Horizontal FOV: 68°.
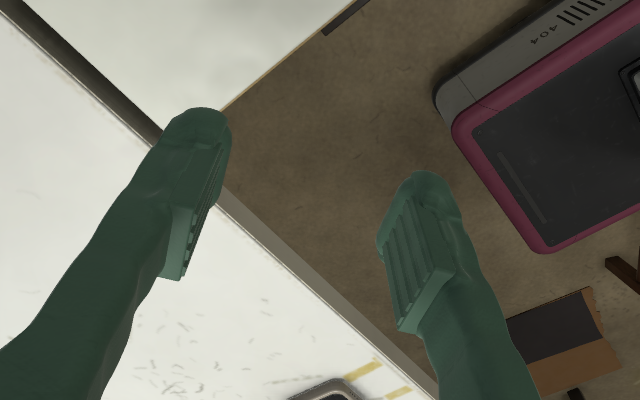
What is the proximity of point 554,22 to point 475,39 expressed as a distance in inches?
6.81

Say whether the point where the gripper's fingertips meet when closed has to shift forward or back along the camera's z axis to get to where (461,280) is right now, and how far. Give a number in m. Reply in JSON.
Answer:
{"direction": "back", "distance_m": 0.032}

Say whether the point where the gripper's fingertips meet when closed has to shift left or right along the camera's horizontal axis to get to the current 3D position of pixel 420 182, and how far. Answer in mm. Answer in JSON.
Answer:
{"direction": "right", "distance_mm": 30}

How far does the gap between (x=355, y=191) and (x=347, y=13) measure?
1.559 feet

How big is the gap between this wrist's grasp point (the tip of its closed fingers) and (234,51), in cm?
10.3

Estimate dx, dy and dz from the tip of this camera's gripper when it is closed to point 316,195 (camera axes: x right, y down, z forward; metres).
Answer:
(-0.005, -0.007, 1.014)

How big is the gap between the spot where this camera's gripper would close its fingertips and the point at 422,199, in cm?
3.2

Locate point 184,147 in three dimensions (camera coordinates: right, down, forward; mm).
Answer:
(-32, -12, 112)

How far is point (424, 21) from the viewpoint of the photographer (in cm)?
92.4

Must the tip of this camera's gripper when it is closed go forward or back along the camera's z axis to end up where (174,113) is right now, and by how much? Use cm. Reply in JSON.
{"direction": "forward", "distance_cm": 9.1}

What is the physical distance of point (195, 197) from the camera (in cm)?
9.8

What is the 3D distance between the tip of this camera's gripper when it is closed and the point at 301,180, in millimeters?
992

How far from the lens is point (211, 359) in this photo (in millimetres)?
328

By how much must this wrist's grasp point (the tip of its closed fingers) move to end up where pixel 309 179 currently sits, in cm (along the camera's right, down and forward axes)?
(-2.2, -4.5, 98.9)

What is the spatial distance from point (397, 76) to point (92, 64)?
0.84 meters

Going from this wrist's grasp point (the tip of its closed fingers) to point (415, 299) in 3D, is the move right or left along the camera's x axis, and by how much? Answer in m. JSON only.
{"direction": "right", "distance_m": 0.025}

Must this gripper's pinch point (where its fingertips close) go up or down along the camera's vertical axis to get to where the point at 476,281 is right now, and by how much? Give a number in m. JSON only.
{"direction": "down", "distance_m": 0.022}

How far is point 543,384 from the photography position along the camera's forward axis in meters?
1.57

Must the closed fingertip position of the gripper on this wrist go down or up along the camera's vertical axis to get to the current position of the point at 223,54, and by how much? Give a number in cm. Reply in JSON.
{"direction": "up", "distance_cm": 6.1}

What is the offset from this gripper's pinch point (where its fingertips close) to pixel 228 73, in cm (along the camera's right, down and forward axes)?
(-3.9, -5.4, 8.0)
